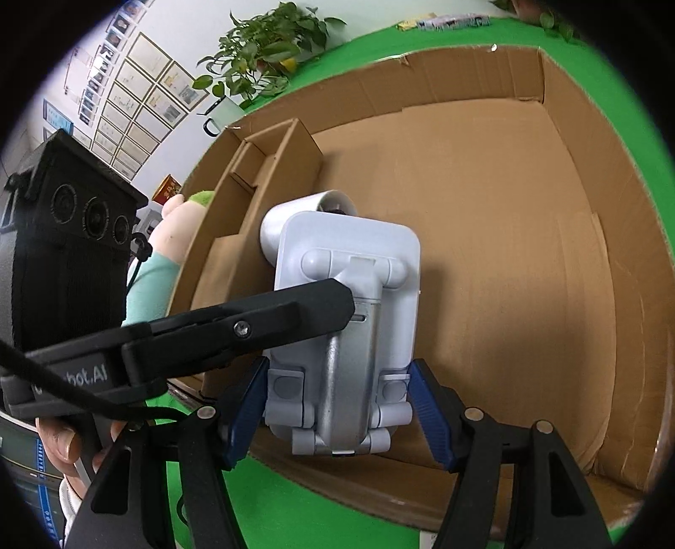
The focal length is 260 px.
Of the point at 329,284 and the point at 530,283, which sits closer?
the point at 329,284

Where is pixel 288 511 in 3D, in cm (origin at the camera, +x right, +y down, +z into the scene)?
(-3.9, 16.6, 14.2)

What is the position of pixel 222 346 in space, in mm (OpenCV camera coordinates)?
(-34, 16, 68)

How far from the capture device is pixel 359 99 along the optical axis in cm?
24.6

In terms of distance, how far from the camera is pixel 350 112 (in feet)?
0.874

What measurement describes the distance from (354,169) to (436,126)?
0.098 metres

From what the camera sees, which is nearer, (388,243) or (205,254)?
(388,243)

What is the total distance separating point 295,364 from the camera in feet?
0.346

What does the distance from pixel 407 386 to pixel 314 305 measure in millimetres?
61

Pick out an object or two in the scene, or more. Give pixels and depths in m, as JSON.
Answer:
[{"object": "grey folding phone stand", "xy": [346, 338], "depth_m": 0.099}, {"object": "plush pig", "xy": [169, 237], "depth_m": 0.204}]

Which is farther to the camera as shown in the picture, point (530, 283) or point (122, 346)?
point (530, 283)

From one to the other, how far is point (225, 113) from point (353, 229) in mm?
647

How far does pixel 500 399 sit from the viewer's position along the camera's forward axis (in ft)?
0.370

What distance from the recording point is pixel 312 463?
0.097 meters

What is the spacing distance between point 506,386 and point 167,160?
2.258 meters

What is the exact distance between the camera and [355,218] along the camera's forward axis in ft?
0.370

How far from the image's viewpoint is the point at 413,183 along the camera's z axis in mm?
195

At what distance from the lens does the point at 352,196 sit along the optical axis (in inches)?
8.79
